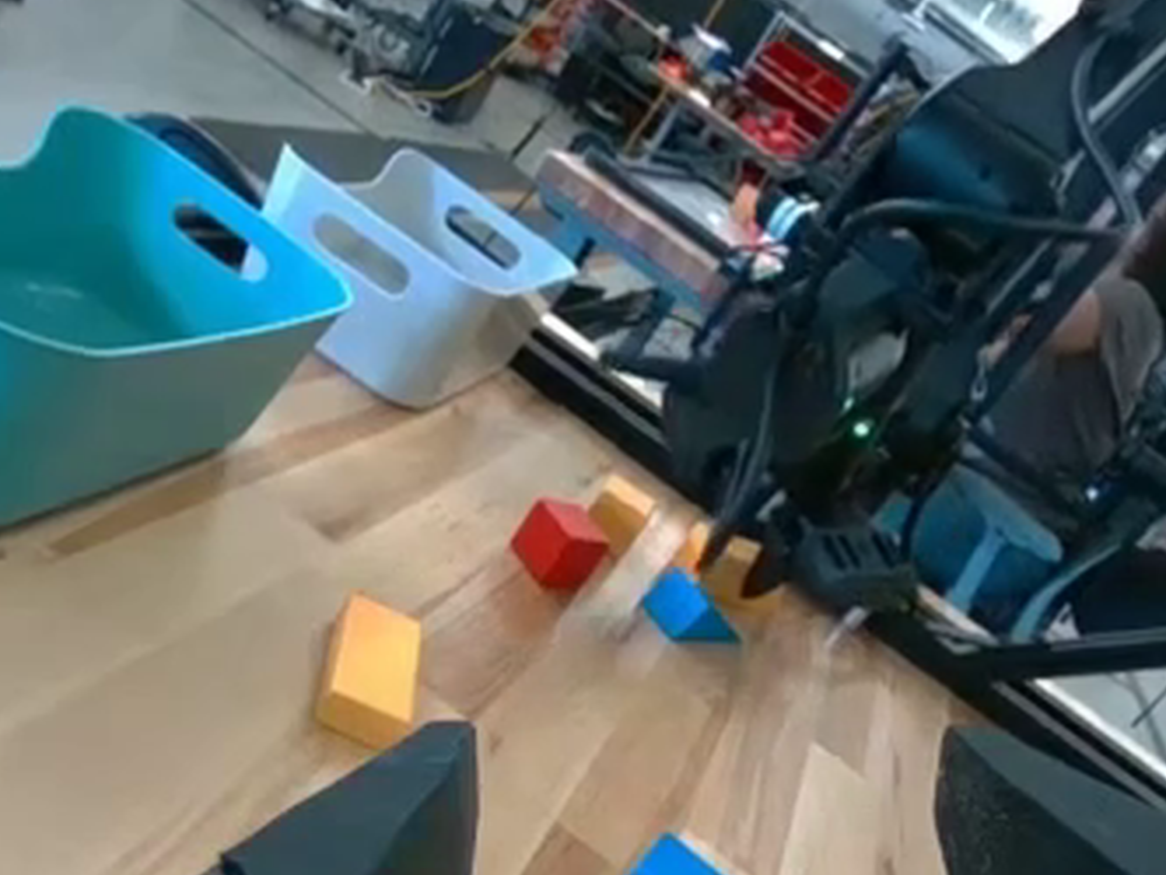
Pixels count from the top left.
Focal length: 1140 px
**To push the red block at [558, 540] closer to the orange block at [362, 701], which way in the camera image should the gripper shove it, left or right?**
left

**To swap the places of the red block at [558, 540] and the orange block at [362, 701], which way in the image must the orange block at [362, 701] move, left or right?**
right

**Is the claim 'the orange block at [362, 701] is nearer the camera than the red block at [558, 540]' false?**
no

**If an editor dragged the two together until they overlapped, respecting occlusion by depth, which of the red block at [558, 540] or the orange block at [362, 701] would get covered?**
the red block

